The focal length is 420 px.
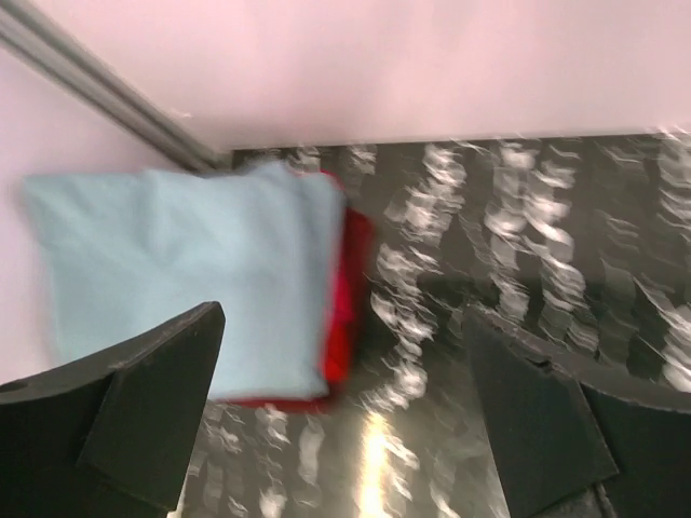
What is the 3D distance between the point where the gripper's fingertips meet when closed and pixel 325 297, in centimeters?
22.2

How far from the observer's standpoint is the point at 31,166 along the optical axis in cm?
34.8

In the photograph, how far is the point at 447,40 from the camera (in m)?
0.328

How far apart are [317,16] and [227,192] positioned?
16.1 centimetres

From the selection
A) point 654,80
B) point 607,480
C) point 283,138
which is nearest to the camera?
point 607,480

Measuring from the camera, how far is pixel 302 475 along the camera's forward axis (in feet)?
1.411

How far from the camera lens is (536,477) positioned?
94 millimetres

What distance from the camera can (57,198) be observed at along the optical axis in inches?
13.58

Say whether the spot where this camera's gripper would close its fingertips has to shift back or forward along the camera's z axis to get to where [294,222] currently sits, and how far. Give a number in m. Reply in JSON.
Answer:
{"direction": "forward", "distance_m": 0.236}

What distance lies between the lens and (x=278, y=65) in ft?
1.217

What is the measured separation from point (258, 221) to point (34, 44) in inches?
8.73

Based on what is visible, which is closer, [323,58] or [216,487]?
[323,58]

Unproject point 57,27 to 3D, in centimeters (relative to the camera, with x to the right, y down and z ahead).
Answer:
(-23.4, -19.1, 33.7)

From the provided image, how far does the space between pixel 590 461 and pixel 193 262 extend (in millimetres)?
352

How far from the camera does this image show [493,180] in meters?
0.447

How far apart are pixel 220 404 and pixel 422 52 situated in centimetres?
40.7

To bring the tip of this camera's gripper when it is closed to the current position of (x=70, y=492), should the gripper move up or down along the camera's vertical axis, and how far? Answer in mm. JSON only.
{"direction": "down", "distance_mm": 20}

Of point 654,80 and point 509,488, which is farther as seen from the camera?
point 654,80

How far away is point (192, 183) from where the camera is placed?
0.379 m

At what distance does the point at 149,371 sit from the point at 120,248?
332 millimetres

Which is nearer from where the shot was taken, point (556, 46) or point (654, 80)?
point (556, 46)

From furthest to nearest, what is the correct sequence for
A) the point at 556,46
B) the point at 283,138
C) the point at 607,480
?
the point at 283,138 → the point at 556,46 → the point at 607,480

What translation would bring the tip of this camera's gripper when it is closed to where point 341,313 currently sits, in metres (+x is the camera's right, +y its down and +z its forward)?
(-0.003, 0.028, 0.243)

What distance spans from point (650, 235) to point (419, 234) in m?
0.220

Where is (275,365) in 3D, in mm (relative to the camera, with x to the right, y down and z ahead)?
(-57, 82, 338)

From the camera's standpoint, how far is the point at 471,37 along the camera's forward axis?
1.061 ft

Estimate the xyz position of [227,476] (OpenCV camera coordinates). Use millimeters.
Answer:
(-129, 229, 449)
